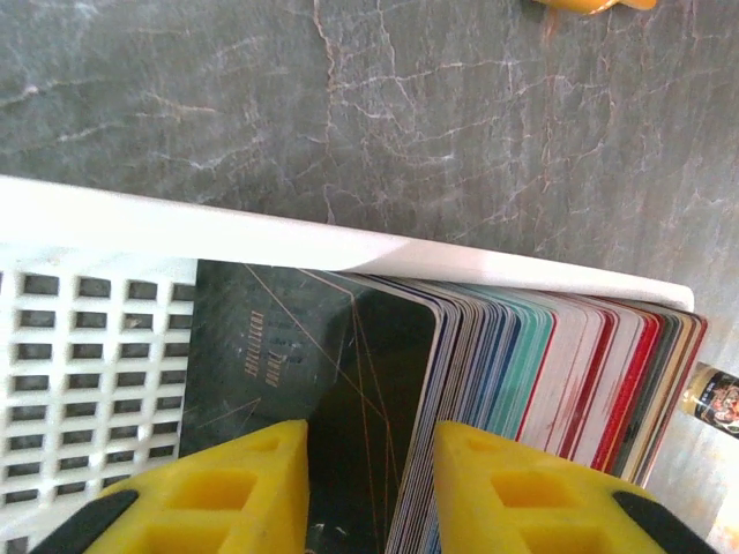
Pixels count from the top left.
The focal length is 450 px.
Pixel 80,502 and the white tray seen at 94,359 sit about 3.9 centimeters from each other.
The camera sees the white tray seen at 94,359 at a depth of 10.2 centimeters.
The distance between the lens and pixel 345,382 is 8.6 centimeters.
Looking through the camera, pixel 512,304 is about 10.4 centimeters away.
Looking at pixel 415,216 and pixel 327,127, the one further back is pixel 415,216.
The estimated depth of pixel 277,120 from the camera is 11.0 centimeters.
